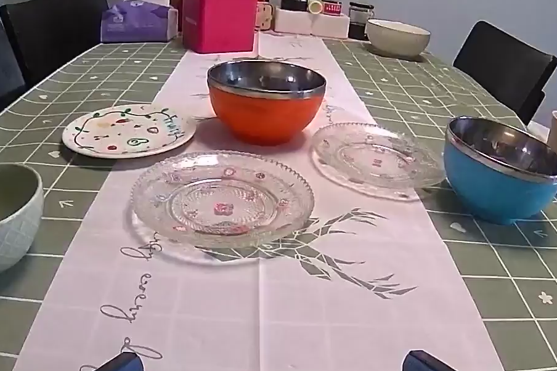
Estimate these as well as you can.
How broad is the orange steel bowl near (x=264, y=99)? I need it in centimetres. 11.2 centimetres.
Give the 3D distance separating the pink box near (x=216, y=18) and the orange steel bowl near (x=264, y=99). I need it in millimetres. 460 millimetres.
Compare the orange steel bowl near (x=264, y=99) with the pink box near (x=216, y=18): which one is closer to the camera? The orange steel bowl.
